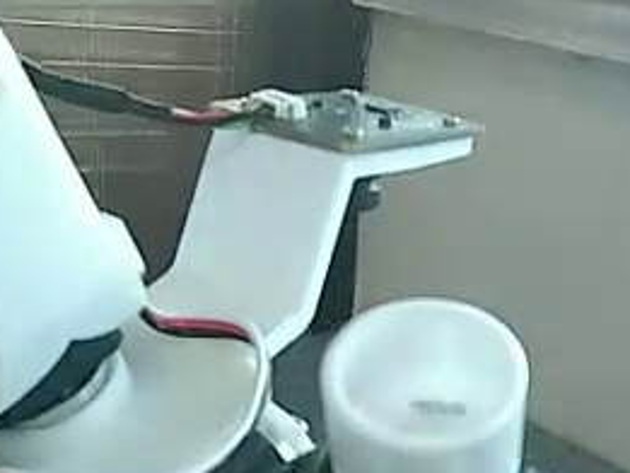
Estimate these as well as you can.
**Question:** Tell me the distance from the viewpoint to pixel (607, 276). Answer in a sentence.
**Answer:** Its depth is about 23.4 in.

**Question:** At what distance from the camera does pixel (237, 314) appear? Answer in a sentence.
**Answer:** It's roughly 7.9 in from the lens.

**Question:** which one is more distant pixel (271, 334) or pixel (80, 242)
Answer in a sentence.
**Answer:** I think pixel (271, 334).

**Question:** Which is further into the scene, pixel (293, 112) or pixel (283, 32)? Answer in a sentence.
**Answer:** My answer is pixel (283, 32).

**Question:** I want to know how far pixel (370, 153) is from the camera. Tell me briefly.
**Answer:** Depth: 7.9 in.

